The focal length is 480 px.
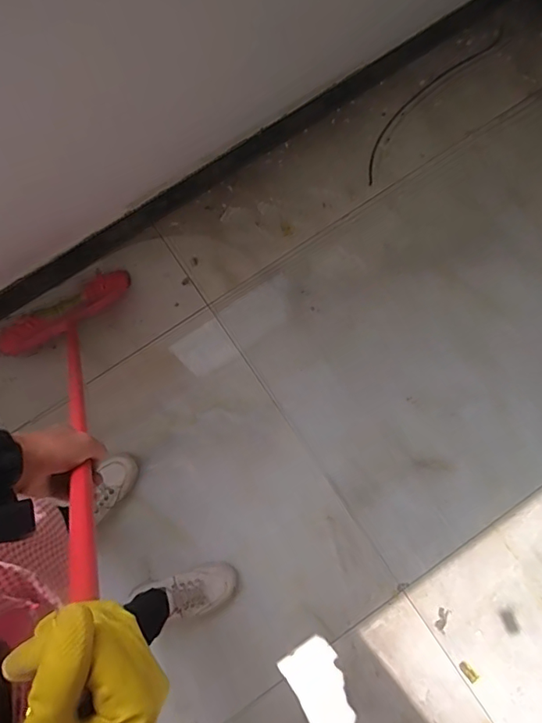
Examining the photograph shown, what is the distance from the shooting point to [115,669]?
0.249 m

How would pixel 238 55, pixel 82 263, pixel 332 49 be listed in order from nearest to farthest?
pixel 238 55 → pixel 332 49 → pixel 82 263

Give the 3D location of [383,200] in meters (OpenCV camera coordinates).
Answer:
(0.290, -0.417, 1.251)

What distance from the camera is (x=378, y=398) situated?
1149 millimetres

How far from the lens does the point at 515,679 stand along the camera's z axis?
1.037 m

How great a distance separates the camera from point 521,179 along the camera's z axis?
4.085 feet

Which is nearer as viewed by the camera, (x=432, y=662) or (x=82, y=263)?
(x=432, y=662)

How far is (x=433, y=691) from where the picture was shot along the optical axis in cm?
104.5

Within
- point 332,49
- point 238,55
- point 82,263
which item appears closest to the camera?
point 238,55

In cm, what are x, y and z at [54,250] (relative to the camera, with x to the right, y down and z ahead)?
(-48.6, -25.0, 108.7)

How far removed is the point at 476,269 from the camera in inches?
47.86

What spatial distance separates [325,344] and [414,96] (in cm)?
73.1

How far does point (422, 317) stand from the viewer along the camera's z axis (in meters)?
1.189

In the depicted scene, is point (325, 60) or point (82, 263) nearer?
point (325, 60)

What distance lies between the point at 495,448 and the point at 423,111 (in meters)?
0.896

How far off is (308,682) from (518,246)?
1143mm

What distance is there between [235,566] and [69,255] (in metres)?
0.819

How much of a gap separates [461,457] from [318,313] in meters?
0.476

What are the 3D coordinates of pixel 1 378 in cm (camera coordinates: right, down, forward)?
(-68.4, 4.3, 123.0)

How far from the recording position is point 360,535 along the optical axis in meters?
1.105

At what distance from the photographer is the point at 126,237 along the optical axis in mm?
1211

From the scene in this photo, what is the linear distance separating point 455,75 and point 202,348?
1007 mm

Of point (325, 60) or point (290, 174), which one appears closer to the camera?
point (325, 60)
